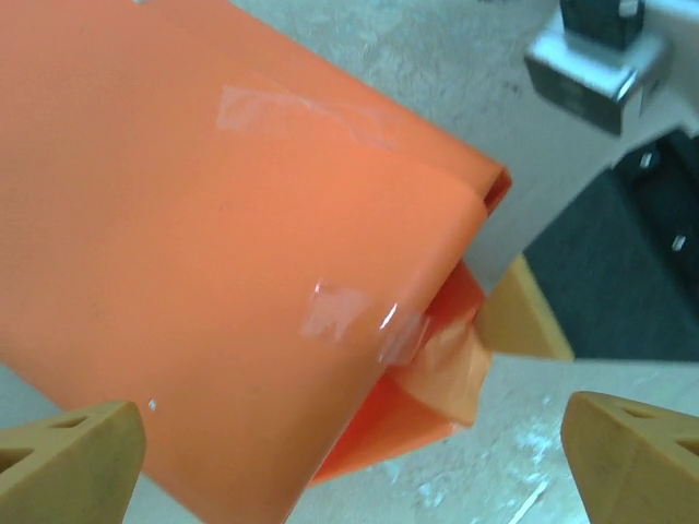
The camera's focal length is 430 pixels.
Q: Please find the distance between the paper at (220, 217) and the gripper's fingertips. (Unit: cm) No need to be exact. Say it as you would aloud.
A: eight centimetres
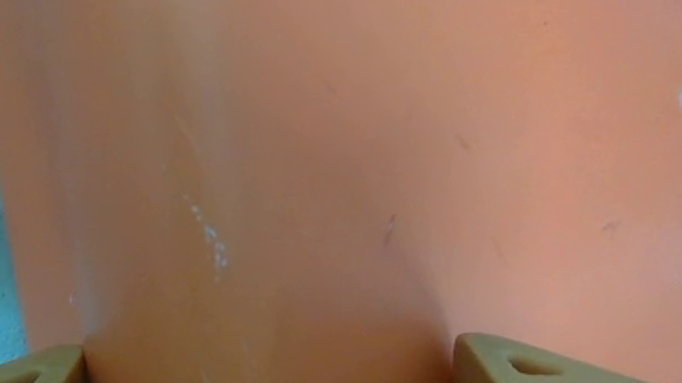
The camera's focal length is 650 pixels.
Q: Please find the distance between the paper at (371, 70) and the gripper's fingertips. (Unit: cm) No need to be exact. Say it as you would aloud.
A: five centimetres
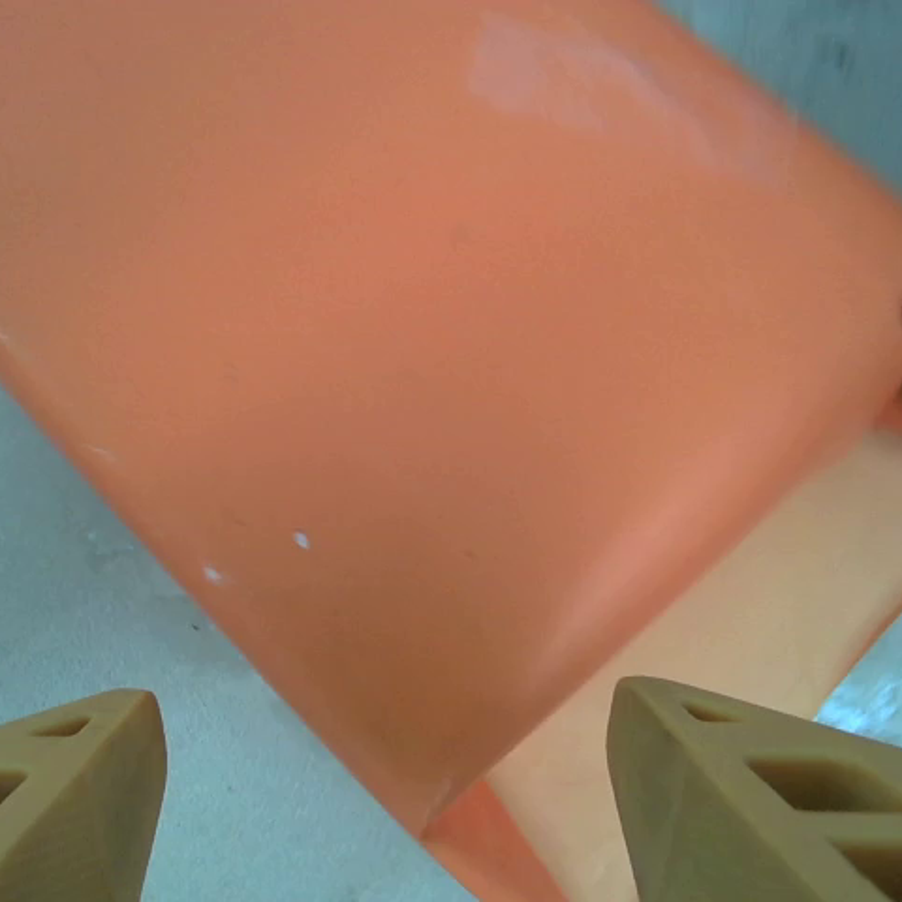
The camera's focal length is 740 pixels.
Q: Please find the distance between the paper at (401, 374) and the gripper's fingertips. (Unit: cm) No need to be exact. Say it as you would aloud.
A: six centimetres
